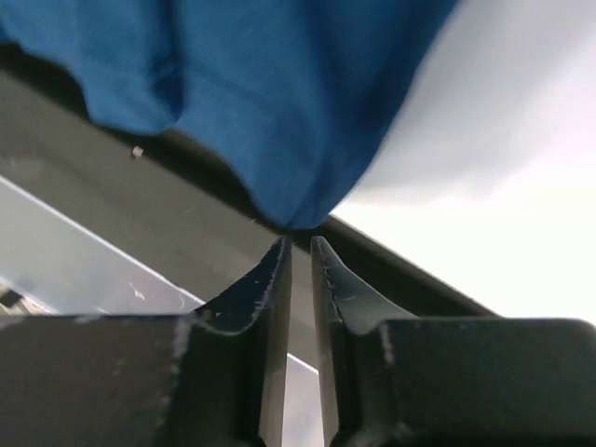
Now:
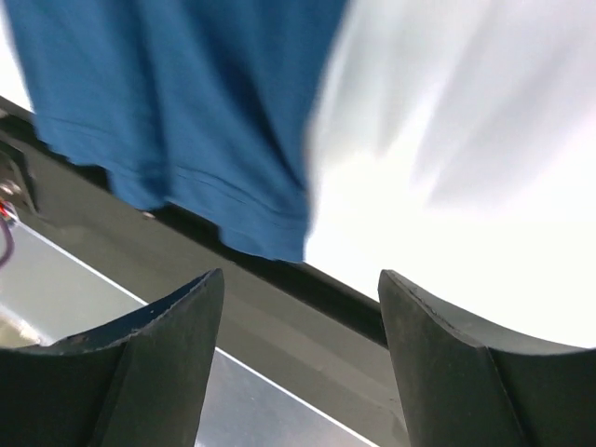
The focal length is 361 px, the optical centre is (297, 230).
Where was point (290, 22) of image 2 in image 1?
out of view
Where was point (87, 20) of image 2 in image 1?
out of view
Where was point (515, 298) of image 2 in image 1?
out of view
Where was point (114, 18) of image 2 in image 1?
out of view
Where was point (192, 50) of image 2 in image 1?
out of view
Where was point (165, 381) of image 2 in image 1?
on the gripper
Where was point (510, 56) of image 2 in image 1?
out of view
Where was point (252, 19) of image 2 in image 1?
out of view
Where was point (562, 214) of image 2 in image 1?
out of view
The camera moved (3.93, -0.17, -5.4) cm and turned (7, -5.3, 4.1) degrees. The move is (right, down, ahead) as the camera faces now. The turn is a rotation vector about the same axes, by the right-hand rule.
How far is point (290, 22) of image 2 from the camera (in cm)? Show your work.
Same point in image 1: out of view, so can't triangulate
Depth: about 14.1 cm
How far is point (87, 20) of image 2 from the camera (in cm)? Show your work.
Same point in image 1: out of view, so can't triangulate
Depth: about 17.8 cm
